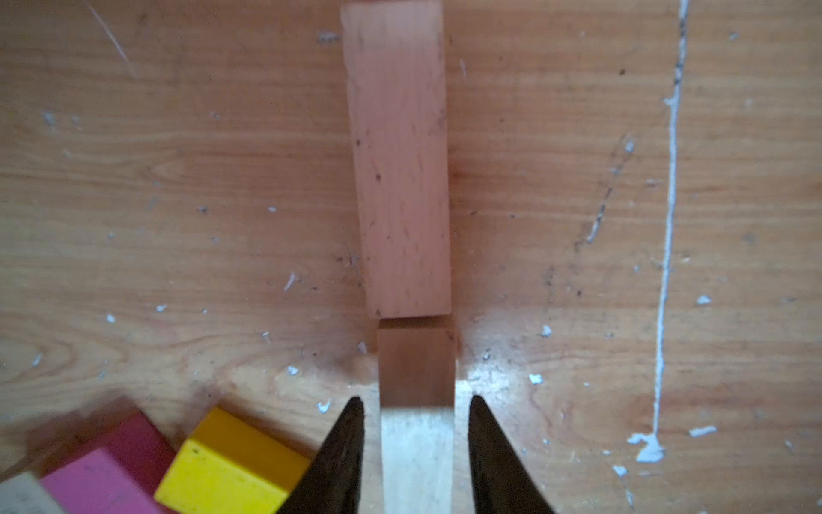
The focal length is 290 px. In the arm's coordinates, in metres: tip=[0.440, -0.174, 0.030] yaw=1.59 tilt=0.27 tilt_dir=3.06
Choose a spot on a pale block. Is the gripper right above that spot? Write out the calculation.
Pale block: at (415, 369)
Where the gripper would land: (416, 411)
Offset right in the image ≈ -0.001 m
Offset up in the image ≈ 0.020 m
Image right, in the arm's axes = (cos(yaw), sin(yaw)) = (cos(1.59), sin(1.59)) = (-0.019, 1.000)
Image up, in the arm's axes = (-sin(yaw), cos(yaw)) = (-1.000, -0.019)
Move = offset right * image right + offset up * image up = -0.001 * (-0.019, 1.000) + 0.020 * (-1.000, -0.019) = (-0.020, -0.001) m
Target = tip + move = (0.440, -0.174) + (-0.020, -0.001) = (0.420, -0.175) m
Length of the move = sqrt((-0.020)^2 + (-0.001)^2) = 0.02002 m
Lined up (within 0.02 m)? 0.02002 >= 0.02, so no
